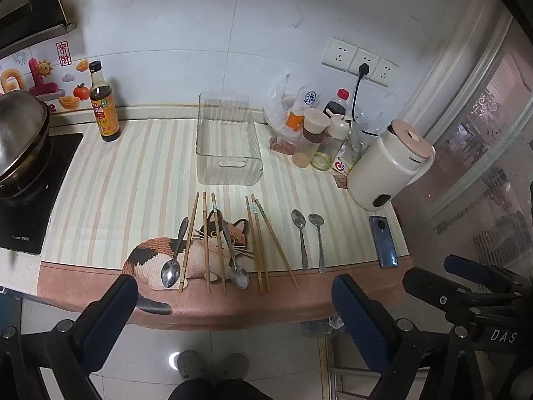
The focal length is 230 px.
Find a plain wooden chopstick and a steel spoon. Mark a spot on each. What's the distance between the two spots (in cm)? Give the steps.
Plain wooden chopstick: at (267, 222), depth: about 54.2 cm
Steel spoon: at (296, 217), depth: about 55.9 cm
Gap across the image: about 7.7 cm
Depth gap = 55.9 - 54.2 = 1.7 cm
Total distance = sqrt(gap across the image^2 + depth gap^2) = sqrt(7.7^2 + 1.7^2) = 7.9 cm
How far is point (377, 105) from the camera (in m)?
0.654
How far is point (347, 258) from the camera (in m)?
0.524
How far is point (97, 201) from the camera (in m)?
0.501
